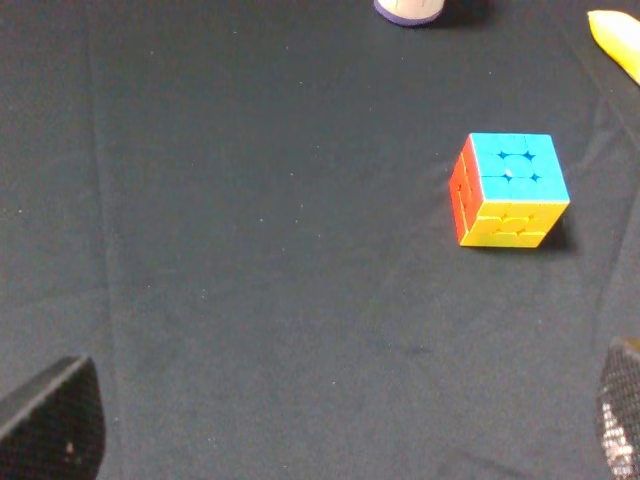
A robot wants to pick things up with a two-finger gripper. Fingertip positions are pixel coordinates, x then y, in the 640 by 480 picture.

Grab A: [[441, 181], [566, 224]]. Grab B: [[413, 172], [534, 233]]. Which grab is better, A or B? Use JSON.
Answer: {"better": "A", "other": "finger_hits_object"}

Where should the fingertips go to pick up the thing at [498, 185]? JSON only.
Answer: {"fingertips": [[444, 163], [563, 226]]}

